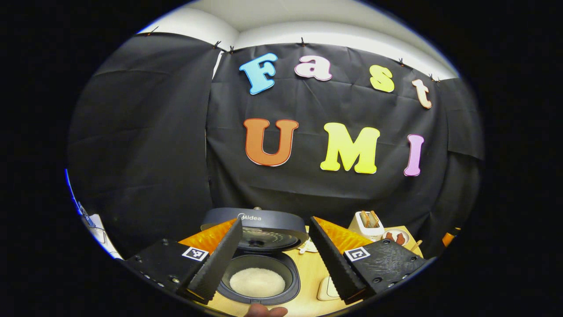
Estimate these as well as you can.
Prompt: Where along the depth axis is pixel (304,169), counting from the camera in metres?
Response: 0.751

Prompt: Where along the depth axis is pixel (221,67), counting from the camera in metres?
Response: 0.724

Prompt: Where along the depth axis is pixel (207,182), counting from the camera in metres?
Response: 0.821

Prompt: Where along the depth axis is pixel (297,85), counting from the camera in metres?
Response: 0.703

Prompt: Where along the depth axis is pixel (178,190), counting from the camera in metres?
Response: 0.643

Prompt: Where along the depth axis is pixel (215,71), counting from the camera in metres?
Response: 0.721

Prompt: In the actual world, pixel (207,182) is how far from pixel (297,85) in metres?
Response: 0.879

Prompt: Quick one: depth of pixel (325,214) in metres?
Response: 0.733

